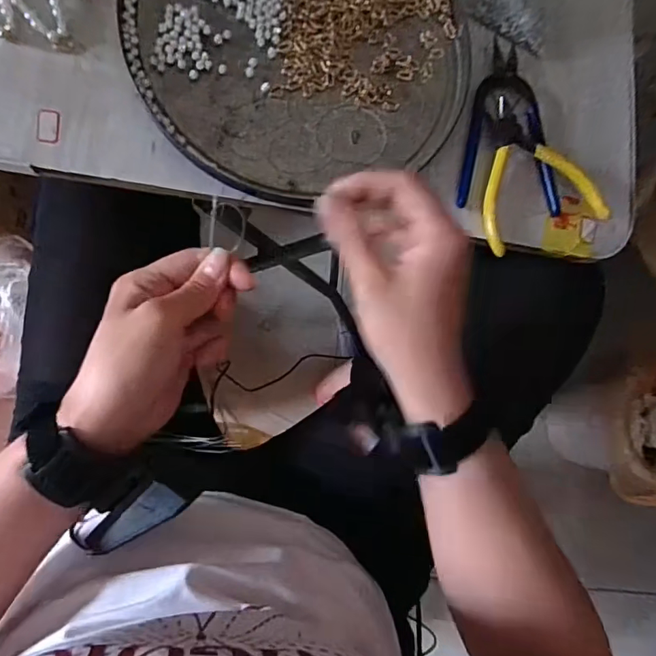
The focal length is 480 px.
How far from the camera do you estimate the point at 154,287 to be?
267mm

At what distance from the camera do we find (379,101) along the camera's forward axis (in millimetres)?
400

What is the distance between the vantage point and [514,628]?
27.4 centimetres

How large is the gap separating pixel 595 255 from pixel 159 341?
373 mm

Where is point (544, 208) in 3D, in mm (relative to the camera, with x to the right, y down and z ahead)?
(174, -95, 425)

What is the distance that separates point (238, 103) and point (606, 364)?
827 mm

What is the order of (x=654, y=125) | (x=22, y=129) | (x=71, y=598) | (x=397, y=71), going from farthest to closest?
(x=654, y=125) → (x=397, y=71) → (x=22, y=129) → (x=71, y=598)

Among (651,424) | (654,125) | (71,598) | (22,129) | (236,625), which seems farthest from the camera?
(651,424)

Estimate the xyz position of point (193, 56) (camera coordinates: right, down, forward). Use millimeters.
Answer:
(-101, -197, 360)

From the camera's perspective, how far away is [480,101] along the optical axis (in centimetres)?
41.9

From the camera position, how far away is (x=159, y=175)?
343 millimetres

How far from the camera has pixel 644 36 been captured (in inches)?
23.98

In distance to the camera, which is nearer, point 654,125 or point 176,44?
point 176,44

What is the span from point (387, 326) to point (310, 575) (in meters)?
0.171

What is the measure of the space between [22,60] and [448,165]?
323mm

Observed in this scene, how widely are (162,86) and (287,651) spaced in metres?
0.365

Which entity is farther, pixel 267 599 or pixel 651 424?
pixel 651 424

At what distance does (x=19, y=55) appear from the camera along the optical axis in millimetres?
330

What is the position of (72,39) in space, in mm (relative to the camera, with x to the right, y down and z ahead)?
(-184, -205, 342)

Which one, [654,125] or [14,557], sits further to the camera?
[654,125]

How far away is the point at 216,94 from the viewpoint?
0.362 m

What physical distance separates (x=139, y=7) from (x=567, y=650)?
0.511 meters

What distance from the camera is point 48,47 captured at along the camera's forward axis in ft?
1.095
